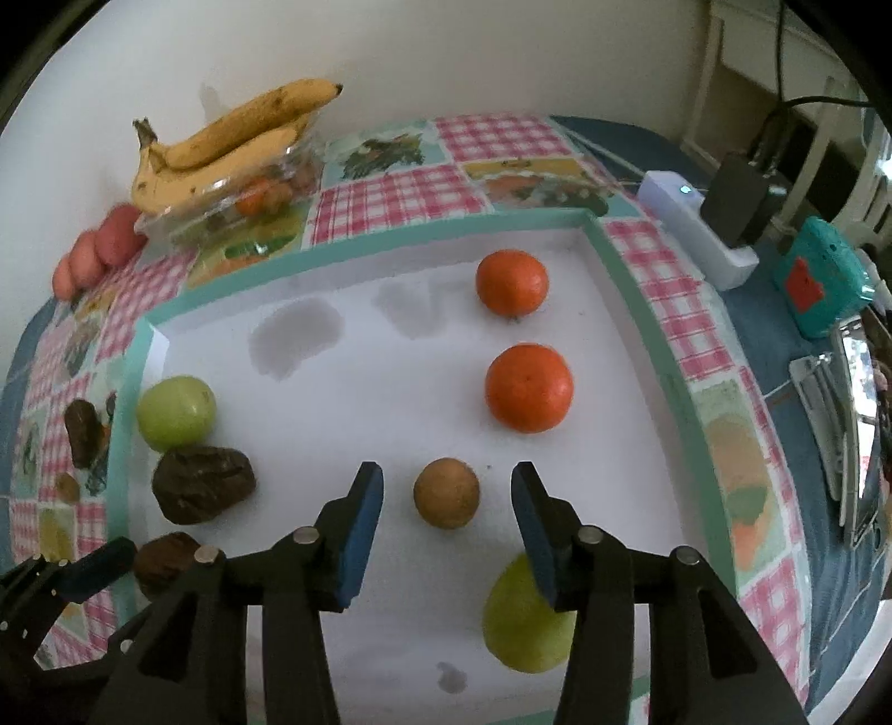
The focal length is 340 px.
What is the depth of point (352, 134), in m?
0.30
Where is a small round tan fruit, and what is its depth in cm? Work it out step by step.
Location: (447, 487)
Opposite edges: (413, 493), (479, 493)
Size in pixels = 479 - 413 = 66 px
Physical size ~ 2.4 cm
Distance from the camera = focal length * physical size / size in pixels = 340 * 2.4 / 66 = 12.4 cm
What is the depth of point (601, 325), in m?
0.16
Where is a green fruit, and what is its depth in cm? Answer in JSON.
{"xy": [524, 633], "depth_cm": 8.3}
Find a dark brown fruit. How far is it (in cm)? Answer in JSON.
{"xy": [196, 482], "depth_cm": 11.4}
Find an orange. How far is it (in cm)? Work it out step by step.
Location: (528, 381)
Opposite edges: (486, 377), (572, 399)
Size in pixels = sqrt((572 - 486)**2 + (399 - 377)**2) = 89 px
Physical size ~ 3.4 cm
Distance from the camera = focal length * physical size / size in pixels = 340 * 3.4 / 89 = 13.0 cm
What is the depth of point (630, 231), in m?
0.19
